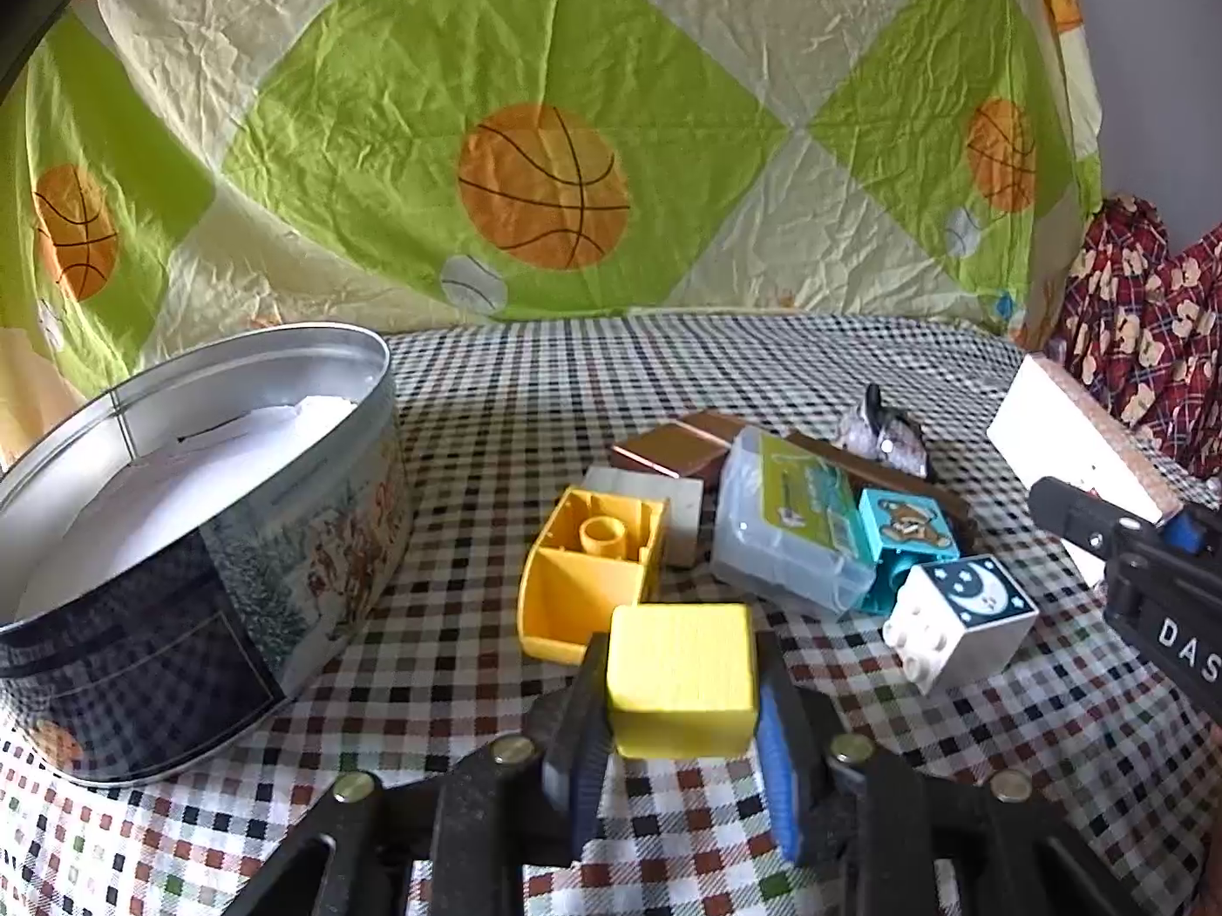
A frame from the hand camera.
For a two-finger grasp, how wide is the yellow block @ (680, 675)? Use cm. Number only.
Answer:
2.8
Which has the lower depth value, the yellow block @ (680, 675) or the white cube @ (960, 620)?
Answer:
yellow block
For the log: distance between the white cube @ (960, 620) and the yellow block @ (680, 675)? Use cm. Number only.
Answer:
9.4
